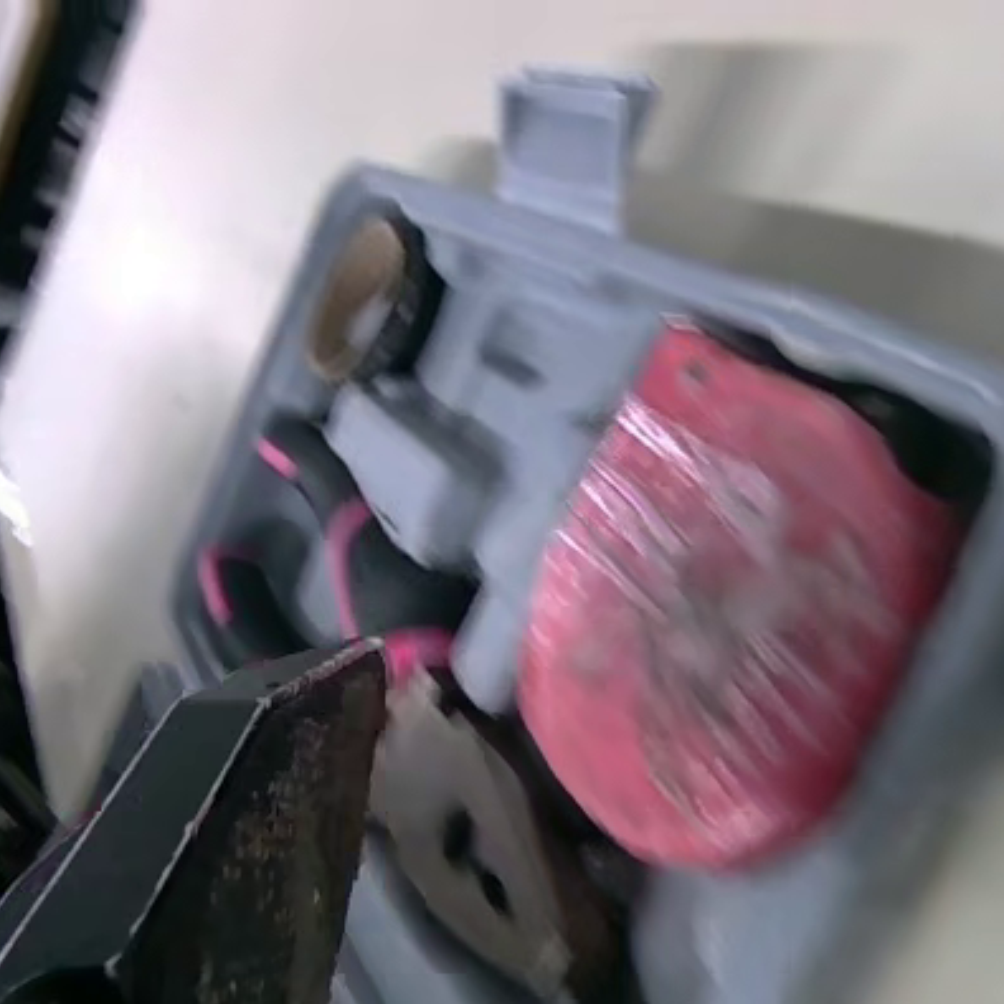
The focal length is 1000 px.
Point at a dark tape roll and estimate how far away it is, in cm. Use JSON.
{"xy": [384, 290], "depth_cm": 20.2}
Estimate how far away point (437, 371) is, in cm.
18.9
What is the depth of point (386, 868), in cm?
15.6
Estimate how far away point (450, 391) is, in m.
0.184
